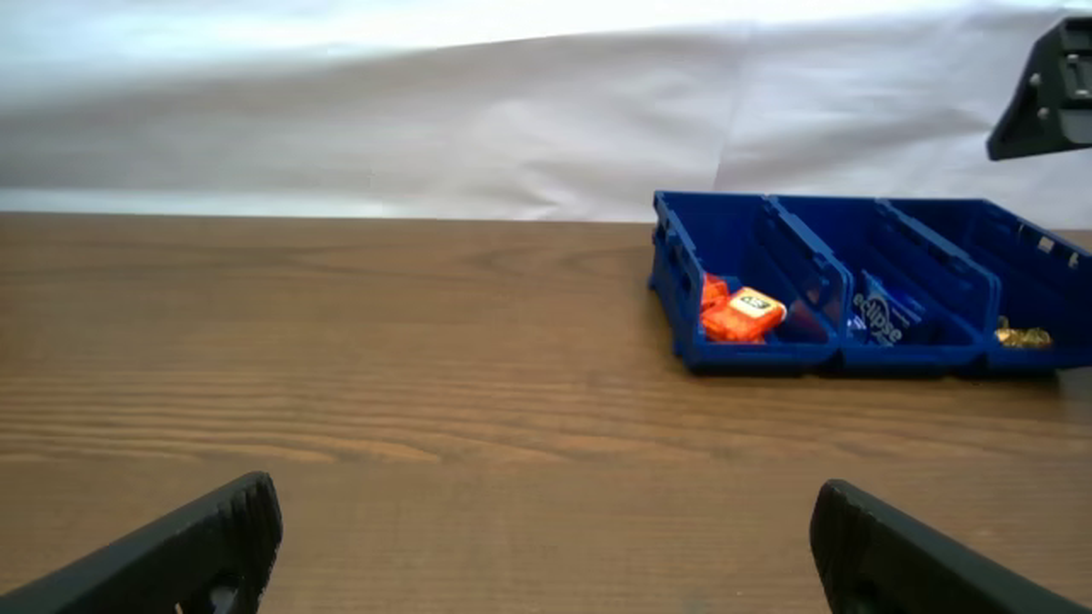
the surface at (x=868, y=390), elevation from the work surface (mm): 0
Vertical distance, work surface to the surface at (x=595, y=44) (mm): 184
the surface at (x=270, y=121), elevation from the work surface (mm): 104
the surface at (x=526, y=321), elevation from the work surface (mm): 0
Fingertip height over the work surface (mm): 168
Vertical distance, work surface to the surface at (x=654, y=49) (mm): 182
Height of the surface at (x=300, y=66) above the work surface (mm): 158
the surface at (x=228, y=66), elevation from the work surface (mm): 157
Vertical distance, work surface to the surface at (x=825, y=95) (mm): 143
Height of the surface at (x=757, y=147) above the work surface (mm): 89
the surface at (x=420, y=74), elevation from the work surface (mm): 153
